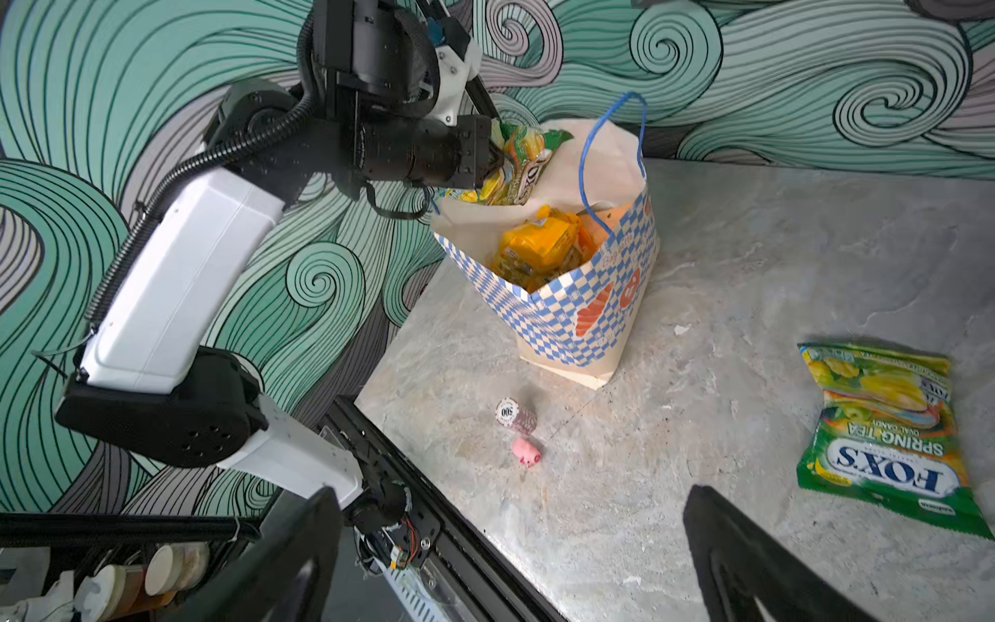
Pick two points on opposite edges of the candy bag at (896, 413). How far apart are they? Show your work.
Actual size ≈ 15.5 cm
Edges: (895, 511), (898, 352)
Size in the image = √((898 − 895)² + (511 − 352)²) = 159 px
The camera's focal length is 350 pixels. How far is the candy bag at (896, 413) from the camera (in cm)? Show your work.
Depth = focal length × actual size ÷ size in the image = 350 × 15.5 ÷ 159 = 34.1 cm
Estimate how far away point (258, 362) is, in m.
0.674
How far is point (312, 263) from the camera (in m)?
0.697
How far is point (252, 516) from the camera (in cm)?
74.3
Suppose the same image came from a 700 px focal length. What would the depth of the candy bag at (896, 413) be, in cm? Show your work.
Depth = focal length × actual size ÷ size in the image = 700 × 15.5 ÷ 159 = 68.2 cm
